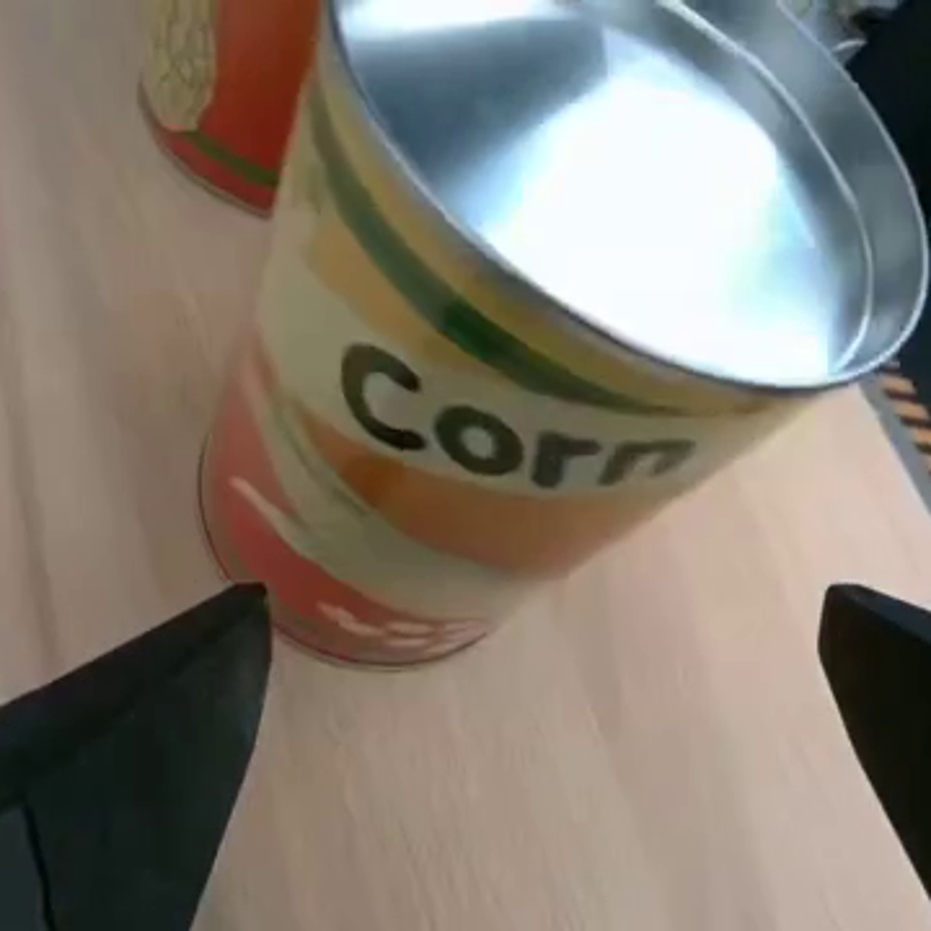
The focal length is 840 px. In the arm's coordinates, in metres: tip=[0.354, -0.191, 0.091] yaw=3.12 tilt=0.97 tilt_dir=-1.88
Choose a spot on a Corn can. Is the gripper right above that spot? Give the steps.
Corn can: at (552, 337)
Going straight down, the gripper lands at: (428, 713)
Error right in the image ≈ -0.018 m (as if seen from straight overhead; perspective puts the point's pixel right of the landing spot)
Error up in the image ≈ 0.013 m
Image right, in the arm's axes = (cos(yaw), sin(yaw)) = (cos(3.12), sin(3.12)) = (-1.000, 0.022)
Image up, in the arm's axes = (-sin(yaw), cos(yaw)) = (-0.022, -1.000)
Move = error right × image right + error up × image up = -0.018 × (-1.000, 0.022) + 0.013 × (-0.022, -1.000) = (0.018, -0.013) m
New position = tip + move = (0.354, -0.191) + (0.018, -0.013) = (0.372, -0.204) m
Length of the move = √(0.018² + (-0.013)²) = 0.022 m
Lined up (within 0.02 m)? 0.022 ≥ 0.02, so no
